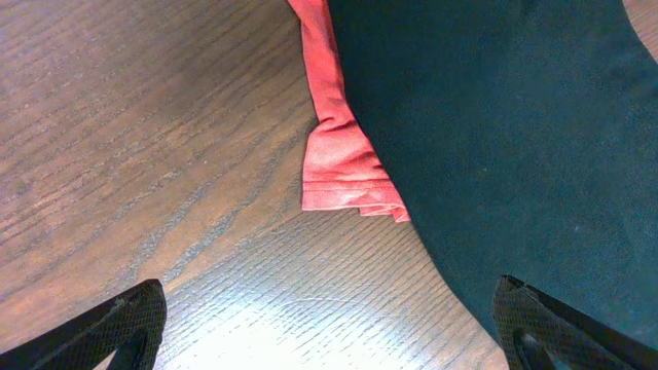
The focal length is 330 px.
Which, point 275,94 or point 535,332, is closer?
point 535,332

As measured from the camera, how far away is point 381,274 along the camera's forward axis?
9.05 inches

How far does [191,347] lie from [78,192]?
0.392ft

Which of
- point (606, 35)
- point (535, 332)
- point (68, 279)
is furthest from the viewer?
point (606, 35)

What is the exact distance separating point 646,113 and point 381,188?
22.2cm

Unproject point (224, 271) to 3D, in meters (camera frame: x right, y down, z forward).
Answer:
(-0.065, 0.057, 0.215)

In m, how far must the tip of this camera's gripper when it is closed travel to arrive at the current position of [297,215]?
0.129

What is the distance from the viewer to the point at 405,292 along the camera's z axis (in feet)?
0.762

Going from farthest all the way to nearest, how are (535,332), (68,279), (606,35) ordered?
(606,35) > (68,279) > (535,332)

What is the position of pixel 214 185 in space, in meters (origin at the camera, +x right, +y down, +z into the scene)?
(-0.072, 0.001, 0.214)

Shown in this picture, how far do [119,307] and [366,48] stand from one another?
203 millimetres

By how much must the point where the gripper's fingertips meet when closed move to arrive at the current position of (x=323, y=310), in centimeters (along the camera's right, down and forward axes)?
(-0.2, 5.1, 12.9)

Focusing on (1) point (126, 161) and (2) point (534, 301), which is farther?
(1) point (126, 161)

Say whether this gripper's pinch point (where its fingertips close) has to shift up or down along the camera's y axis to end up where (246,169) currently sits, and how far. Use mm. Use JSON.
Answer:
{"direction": "up", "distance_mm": 44}

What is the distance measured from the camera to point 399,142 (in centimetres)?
22.7

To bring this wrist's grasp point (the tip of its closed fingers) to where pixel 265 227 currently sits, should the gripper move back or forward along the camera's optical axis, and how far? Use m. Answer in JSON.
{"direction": "forward", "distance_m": 0.124}

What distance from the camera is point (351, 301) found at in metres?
0.227

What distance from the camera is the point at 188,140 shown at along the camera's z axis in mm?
212

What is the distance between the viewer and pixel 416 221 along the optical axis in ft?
0.760

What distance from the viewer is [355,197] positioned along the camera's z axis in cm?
22.4

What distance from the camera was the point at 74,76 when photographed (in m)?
0.202

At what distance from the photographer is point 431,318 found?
235mm

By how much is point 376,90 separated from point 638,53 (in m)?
0.216

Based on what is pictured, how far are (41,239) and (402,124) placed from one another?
238mm

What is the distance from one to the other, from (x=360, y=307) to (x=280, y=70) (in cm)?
16.9

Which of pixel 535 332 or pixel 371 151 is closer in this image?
pixel 535 332

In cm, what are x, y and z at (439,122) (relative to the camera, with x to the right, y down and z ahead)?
(7.9, -4.2, 23.2)
